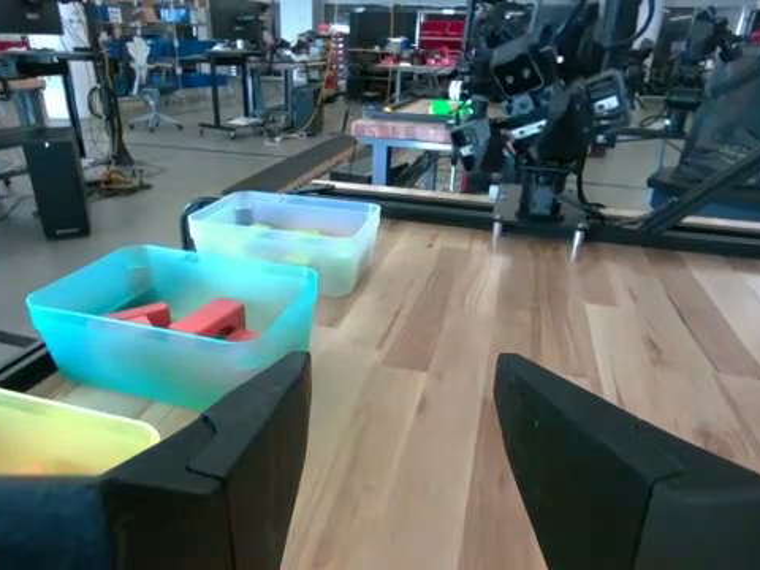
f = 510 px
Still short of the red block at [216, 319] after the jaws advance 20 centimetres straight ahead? Yep.
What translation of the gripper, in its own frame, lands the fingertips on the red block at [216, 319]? Left 13.1 centimetres, down 10.6 centimetres, forward 28.0 centimetres.
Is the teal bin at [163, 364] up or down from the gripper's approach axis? Down.
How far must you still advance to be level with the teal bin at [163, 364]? 20.3 centimetres.
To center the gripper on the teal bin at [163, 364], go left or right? Left.
